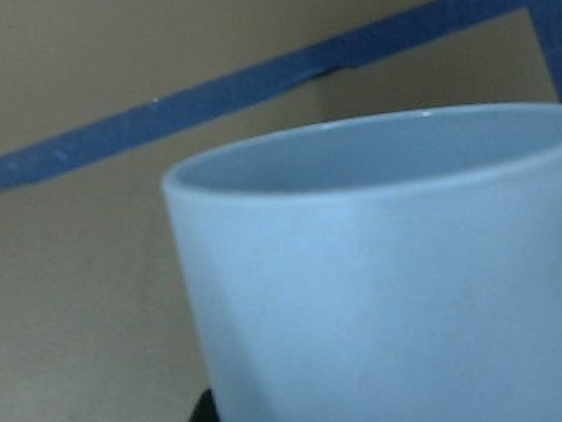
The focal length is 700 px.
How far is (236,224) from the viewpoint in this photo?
118mm

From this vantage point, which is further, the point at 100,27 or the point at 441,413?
the point at 100,27

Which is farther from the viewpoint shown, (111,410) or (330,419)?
(111,410)

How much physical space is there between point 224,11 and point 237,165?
0.061m

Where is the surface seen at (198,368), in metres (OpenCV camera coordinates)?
(-0.022, 0.043, 0.199)

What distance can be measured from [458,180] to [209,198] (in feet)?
0.141

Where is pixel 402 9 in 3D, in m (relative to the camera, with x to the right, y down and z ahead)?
(0.033, -0.055, 0.188)

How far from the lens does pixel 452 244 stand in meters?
0.108

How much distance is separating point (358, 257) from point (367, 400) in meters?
0.025

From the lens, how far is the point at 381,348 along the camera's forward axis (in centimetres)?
11.3

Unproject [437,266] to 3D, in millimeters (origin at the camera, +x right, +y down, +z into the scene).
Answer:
(24, 9, 108)

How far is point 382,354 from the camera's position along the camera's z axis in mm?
113

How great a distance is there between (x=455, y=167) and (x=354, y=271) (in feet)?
0.224

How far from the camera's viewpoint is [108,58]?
0.194 meters

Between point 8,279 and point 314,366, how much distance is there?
115 millimetres

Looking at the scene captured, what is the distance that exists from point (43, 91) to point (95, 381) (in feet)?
0.263

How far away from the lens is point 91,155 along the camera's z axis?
0.644 feet

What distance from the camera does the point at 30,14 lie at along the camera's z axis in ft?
0.641

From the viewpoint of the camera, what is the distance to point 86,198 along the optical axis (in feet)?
0.648

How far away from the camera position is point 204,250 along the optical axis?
128 millimetres

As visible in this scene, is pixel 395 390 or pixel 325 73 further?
pixel 325 73
